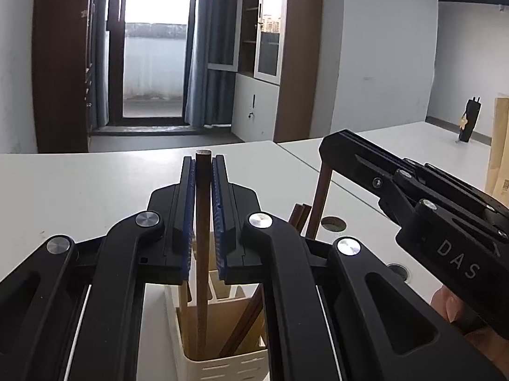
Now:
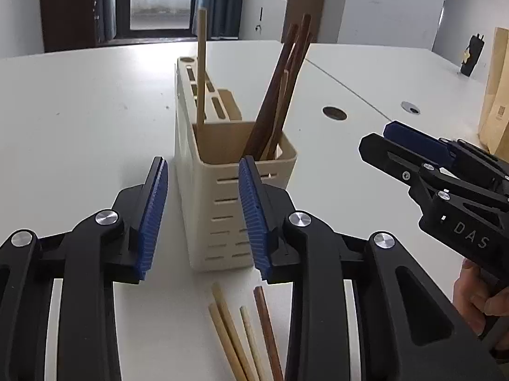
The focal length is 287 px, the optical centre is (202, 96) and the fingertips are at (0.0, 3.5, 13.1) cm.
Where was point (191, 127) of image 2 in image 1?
[175, 311]
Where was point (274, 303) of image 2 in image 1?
out of view
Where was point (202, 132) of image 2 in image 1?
[187, 317]
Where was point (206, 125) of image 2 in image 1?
[190, 308]
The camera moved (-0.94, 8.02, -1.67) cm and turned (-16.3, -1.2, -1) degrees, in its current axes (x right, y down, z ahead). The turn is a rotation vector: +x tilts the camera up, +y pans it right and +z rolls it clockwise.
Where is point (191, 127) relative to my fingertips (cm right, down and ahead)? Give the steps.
Match in image 1: (175, 311)
Lens distortion: too large to triangulate
Depth: about 22.7 cm
Right of the camera = (x - centre x) * depth / focal length = (191 - 202) * 22.7 / 287 = -0.9 cm
Down from the camera = (y - centre y) * depth / focal length = (127 - 96) * 22.7 / 287 = 2.5 cm
From the fingertips = (right, down, depth) - fingertips = (-0.9, 2.5, 22.7) - (0.0, 3.5, 13.1) = (-0.9, -1.0, 9.6) cm
Between the fingers? no
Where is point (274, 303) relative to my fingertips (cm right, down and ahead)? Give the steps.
Match in image 1: out of view, so can't triangulate
Depth: about 22.4 cm
Right of the camera: about 7.2 cm
Down from the camera: about 20.7 cm
From the fingertips = (right, down, depth) - fingertips = (7.2, 20.7, 22.4) - (0.0, 3.5, 13.1) = (7.2, 17.2, 9.3) cm
Between the fingers? no
